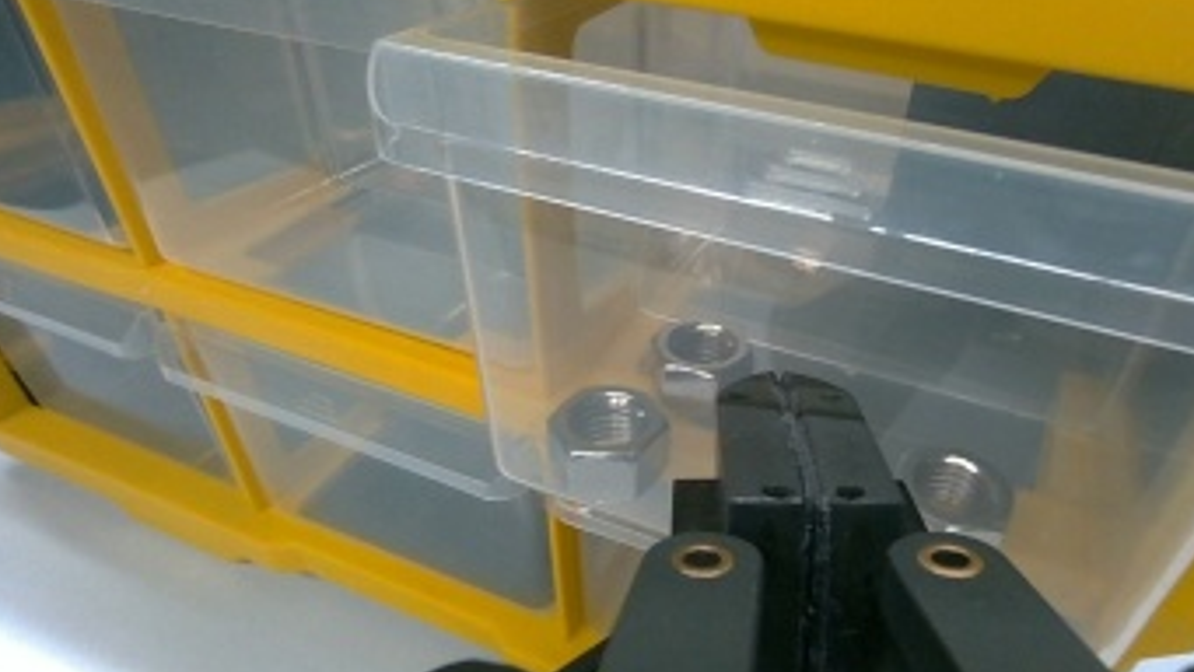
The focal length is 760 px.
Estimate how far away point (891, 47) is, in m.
0.102
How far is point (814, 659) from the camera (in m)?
0.082
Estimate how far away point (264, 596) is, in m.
0.260
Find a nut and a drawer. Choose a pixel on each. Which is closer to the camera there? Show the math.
Nut: at (607, 425), depth ≈ 13.0 cm
Drawer: at (323, 418), depth ≈ 19.2 cm
Depths: 13.0 < 19.2
Closer: nut
